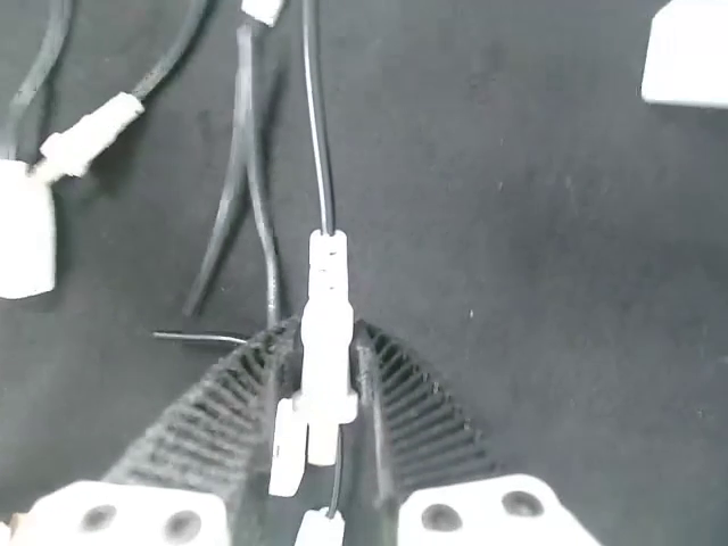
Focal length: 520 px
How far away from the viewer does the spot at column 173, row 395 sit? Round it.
approx. 23cm
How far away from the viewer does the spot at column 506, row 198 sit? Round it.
approx. 20cm
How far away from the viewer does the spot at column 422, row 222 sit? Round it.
approx. 21cm
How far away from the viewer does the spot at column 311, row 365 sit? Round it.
approx. 12cm
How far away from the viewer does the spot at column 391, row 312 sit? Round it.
approx. 22cm
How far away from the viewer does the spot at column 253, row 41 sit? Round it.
approx. 21cm
